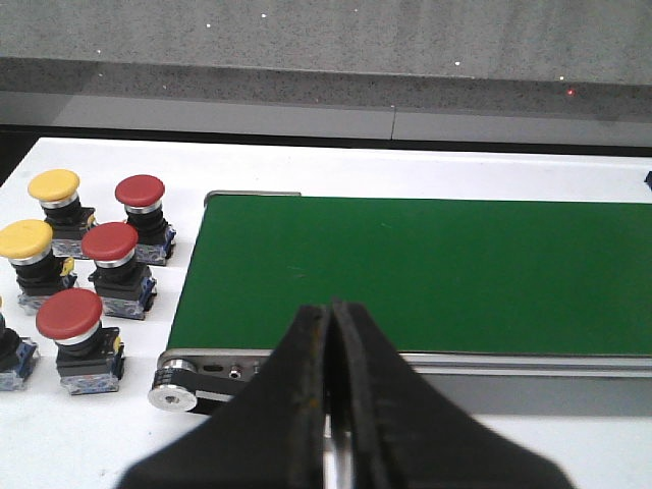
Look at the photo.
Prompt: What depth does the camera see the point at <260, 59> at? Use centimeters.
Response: 54.3 centimeters, roughly.

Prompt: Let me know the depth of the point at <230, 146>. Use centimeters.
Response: Close to 58.8 centimeters.

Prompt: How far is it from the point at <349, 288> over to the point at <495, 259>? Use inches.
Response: approx 4.4 inches

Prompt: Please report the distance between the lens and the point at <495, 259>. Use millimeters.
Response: The depth is 368 millimeters.

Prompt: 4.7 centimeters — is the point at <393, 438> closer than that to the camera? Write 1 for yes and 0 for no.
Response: 0

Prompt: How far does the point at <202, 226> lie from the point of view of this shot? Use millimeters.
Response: About 384 millimeters.

